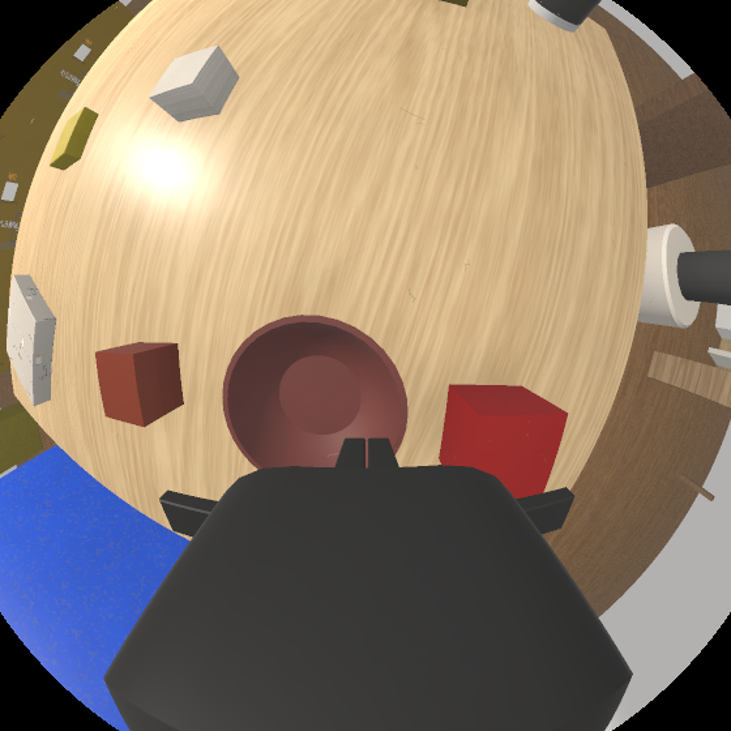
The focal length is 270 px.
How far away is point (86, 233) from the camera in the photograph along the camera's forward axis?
12.8cm

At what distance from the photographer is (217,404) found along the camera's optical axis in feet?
0.503

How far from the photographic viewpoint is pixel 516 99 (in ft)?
0.344

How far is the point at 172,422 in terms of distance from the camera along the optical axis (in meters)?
0.158

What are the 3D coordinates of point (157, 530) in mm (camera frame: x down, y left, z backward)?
(251, 317, -278)

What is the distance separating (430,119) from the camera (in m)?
0.114

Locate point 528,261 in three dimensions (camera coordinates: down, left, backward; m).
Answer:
(-0.060, -0.094, -0.131)

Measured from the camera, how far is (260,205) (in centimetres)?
12.9

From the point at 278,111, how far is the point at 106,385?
0.198m

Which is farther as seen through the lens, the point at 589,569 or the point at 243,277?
the point at 589,569

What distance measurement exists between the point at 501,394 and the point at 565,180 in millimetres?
151

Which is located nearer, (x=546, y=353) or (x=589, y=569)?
(x=546, y=353)

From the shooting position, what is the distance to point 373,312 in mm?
140

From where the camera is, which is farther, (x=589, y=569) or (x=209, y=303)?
(x=589, y=569)

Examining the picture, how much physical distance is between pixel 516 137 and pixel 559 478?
0.242 meters

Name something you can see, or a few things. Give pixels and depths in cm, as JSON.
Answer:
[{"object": "block", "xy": [140, 381], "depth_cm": 11.2}, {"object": "cube", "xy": [503, 435], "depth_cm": 10.2}, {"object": "bowl", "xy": [311, 393], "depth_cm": 14.6}]

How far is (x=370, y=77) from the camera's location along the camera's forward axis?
10.7cm

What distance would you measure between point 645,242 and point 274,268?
27.8cm
